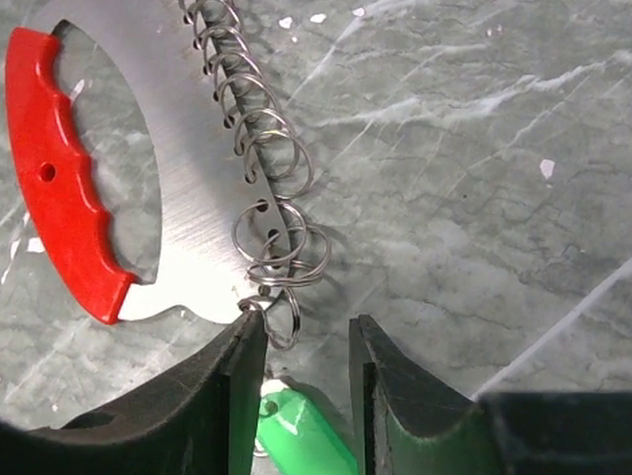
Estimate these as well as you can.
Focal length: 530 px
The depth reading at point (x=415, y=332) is 15.3 centimetres.
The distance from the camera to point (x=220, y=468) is 8.2 centimetres.
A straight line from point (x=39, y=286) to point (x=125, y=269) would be 3.8 centimetres long.
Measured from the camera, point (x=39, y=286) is 19.6 centimetres away.
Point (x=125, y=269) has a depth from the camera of 18.5 centimetres.
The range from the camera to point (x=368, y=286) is 15.8 centimetres.
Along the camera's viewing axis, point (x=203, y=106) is 18.0 centimetres out.
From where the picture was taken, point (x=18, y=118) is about 20.2 centimetres away.
